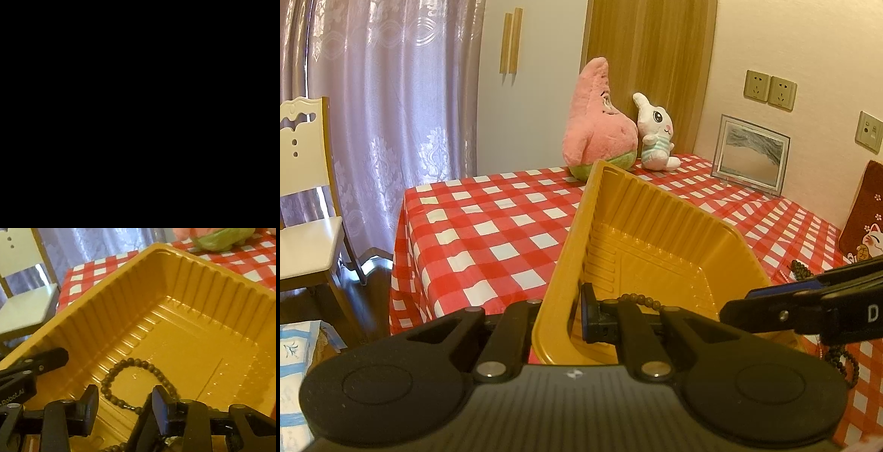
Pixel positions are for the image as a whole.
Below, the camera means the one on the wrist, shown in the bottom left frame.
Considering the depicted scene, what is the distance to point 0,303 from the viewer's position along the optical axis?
1.52 m

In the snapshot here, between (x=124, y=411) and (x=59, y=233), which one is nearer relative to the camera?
(x=124, y=411)

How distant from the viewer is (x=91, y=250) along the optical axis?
54.64 inches

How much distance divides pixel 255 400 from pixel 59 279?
1502 millimetres

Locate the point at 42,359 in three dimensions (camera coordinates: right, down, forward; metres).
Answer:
(-0.087, 0.018, 0.209)

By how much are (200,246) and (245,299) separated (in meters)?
0.26

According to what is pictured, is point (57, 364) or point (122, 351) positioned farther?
point (122, 351)

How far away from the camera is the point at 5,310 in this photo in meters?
1.30

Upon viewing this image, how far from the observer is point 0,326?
1.18 m

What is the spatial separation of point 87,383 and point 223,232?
0.38 meters

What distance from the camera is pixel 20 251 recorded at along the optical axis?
48.59 inches

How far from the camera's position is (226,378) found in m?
0.26

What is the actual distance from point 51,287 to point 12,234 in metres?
0.40

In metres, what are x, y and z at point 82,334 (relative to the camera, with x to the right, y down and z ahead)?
(-0.059, -0.005, 0.255)

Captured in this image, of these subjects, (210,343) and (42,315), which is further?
(42,315)

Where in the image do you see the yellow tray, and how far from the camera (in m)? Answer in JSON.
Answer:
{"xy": [271, 300], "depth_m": 0.248}

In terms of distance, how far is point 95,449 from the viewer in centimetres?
21.0

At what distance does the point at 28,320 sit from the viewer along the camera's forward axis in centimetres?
114.5
